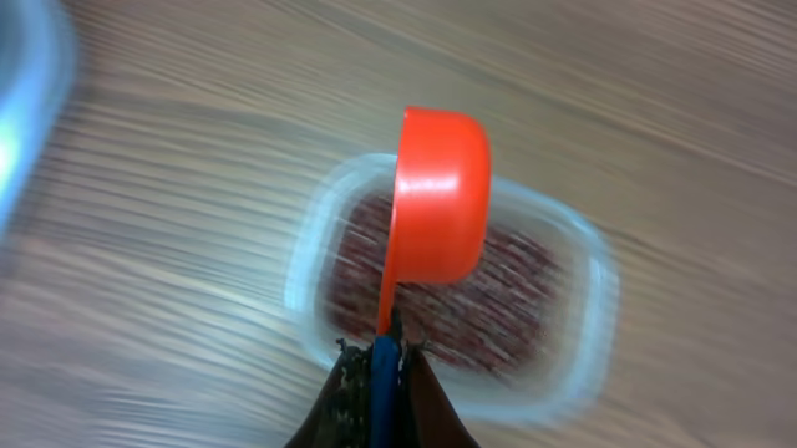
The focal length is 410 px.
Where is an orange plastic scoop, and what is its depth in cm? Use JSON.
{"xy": [441, 191], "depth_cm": 12.0}
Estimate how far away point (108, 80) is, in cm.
26.8
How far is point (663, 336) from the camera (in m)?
0.29
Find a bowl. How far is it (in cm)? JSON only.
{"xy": [543, 391], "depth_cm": 20.8}
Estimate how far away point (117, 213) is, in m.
0.26
